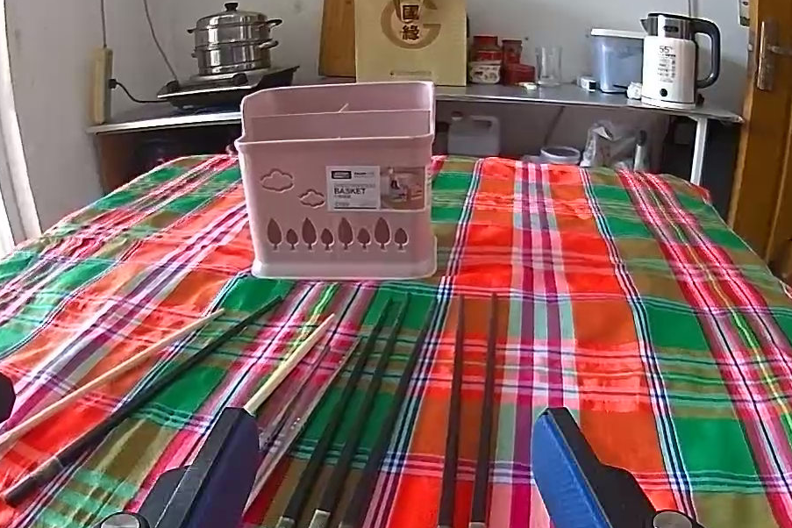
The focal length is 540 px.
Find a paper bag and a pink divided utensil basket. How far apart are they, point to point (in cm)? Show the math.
Paper bag: at (411, 20), depth ≈ 134.6 cm
Pink divided utensil basket: at (333, 162), depth ≈ 37.4 cm
Offset across the image ≈ 63.5 cm
Depth offset = 134.6 - 37.4 = 97.2 cm
Straight-line distance = √(offset across the image² + depth offset²) = √(63.5² + 97.2²) = 116.1 cm
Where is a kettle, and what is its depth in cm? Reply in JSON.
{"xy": [674, 80], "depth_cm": 110.7}
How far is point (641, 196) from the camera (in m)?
0.571
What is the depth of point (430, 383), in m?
0.293
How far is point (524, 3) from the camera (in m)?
1.495
